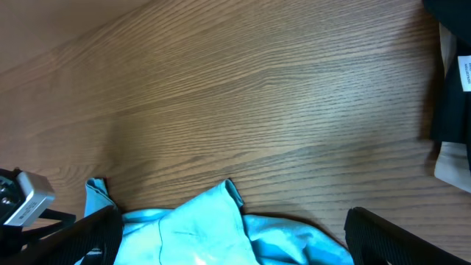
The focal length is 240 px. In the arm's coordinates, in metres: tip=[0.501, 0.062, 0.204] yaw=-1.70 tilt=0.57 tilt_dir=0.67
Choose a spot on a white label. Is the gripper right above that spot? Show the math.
White label: pixel (466, 76)
Going straight down, the gripper lands at: (307, 154)
Gap right in the picture ≈ 0.114 m
Gap up in the picture ≈ 0.070 m
Picture right, in the arm's axes = (cos(yaw), sin(yaw)) = (cos(-1.70), sin(-1.70)) = (-0.129, -0.992)
Picture up, in the arm's axes = (-sin(yaw), cos(yaw)) = (0.992, -0.129)
Move = gap right * picture right + gap up * picture up = 0.114 * (-0.129, -0.992) + 0.070 * (0.992, -0.129) = (0.055, -0.122) m
Goal = tip + move = (0.501, 0.062) + (0.055, -0.122) = (0.556, -0.060) m
Distance to move = sqrt(0.055^2 + (-0.122)^2) = 0.134 m
Lined up (within 0.02 m)? 0.134 >= 0.02, so no
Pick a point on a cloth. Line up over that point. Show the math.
Cloth: pixel (199, 234)
Going straight down, the gripper lands at: (307, 154)
Gap right in the picture ≈ -0.140 m
Gap up in the picture ≈ -0.120 m
Picture right, in the arm's axes = (cos(yaw), sin(yaw)) = (cos(-1.70), sin(-1.70)) = (-0.129, -0.992)
Picture up, in the arm's axes = (-sin(yaw), cos(yaw)) = (0.992, -0.129)
Move = gap right * picture right + gap up * picture up = -0.140 * (-0.129, -0.992) + (-0.120) * (0.992, -0.129) = (-0.101, 0.154) m
Goal = tip + move = (0.501, 0.062) + (-0.101, 0.154) = (0.400, 0.216) m
Distance to move = sqrt((-0.101)^2 + 0.154^2) = 0.184 m
Lined up to begin with (within 0.02 m)? 0.184 >= 0.02, so no
